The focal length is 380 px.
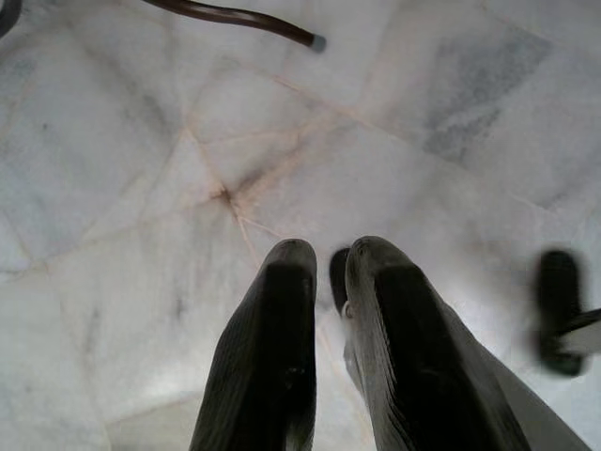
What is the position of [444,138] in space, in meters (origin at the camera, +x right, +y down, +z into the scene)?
(0.238, -0.146, 0.639)

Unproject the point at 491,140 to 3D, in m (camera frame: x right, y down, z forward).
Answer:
(0.314, -0.142, 0.632)

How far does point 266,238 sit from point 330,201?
12.7cm

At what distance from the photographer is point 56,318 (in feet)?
2.288

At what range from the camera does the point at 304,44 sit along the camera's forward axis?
0.638 meters

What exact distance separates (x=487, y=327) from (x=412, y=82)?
43.0 centimetres

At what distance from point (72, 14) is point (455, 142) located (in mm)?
795

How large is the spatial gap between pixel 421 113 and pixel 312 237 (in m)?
0.280

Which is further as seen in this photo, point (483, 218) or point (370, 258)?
point (483, 218)

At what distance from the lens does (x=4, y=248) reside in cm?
70.9

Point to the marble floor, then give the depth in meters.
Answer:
(141, 169), 0.688 meters

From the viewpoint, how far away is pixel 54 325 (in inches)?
27.46

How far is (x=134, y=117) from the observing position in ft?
2.288

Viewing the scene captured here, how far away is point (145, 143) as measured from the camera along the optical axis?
2.265ft

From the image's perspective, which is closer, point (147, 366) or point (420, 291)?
point (420, 291)

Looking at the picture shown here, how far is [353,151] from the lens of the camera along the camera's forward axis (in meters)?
0.652

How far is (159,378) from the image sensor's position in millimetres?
677

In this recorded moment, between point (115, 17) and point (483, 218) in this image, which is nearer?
point (483, 218)
